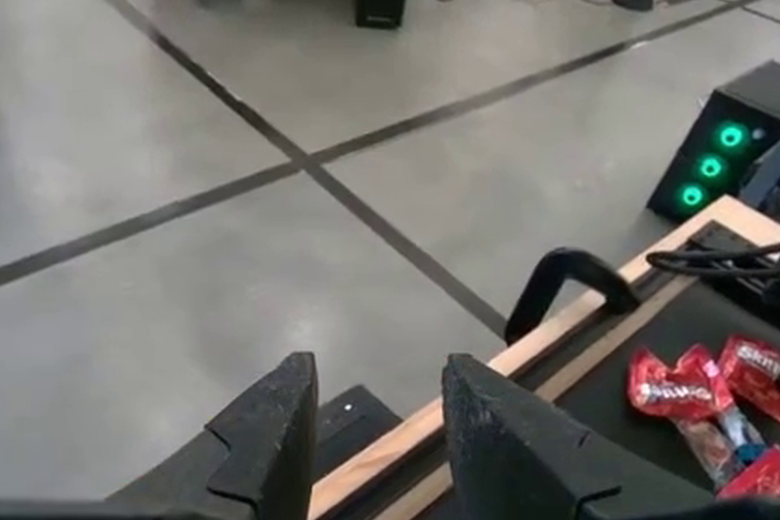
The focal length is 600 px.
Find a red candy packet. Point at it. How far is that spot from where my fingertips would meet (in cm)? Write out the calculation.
Where the fingertips would meet: pixel (386, 385), depth: about 11.0 cm
Red candy packet: pixel (684, 394), depth: about 50.9 cm
Ahead = object depth - fingertip depth = 50.9 - 11.0 = 39.9 cm
Right of the fingertips: about 29.2 cm
Down from the fingertips: about 7.9 cm
Distance = sqrt(ahead^2 + right^2 + down^2) = sqrt(39.9^2 + 29.2^2 + 7.9^2) = 50.1 cm
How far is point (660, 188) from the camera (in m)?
2.18
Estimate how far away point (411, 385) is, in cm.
159.0
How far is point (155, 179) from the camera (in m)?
2.11
